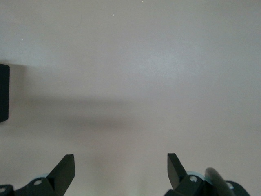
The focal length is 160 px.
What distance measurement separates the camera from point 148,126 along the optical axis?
0.634 metres

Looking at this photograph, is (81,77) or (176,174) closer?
(176,174)

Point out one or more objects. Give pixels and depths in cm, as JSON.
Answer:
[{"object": "box", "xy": [3, 92], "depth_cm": 58.9}]

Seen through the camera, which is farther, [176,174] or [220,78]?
[220,78]

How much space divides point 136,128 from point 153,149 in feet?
0.363

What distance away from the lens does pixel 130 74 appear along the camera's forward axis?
2.003ft

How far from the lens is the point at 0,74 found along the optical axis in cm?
56.5

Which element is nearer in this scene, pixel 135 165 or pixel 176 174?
pixel 176 174

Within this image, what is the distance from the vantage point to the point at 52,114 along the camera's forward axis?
63.5 centimetres

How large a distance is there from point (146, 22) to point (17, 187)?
86.4 centimetres

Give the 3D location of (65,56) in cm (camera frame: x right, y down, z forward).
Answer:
(-25.3, -16.2, 60.6)

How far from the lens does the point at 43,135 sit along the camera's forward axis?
2.120 feet

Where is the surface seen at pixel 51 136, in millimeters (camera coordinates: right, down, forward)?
(-329, 156, 646)

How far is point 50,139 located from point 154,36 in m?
0.581

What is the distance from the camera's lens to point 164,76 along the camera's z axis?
0.609 m

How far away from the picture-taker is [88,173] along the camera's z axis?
26.09 inches

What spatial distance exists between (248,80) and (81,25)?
2.209ft

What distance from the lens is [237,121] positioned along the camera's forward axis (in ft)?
2.051
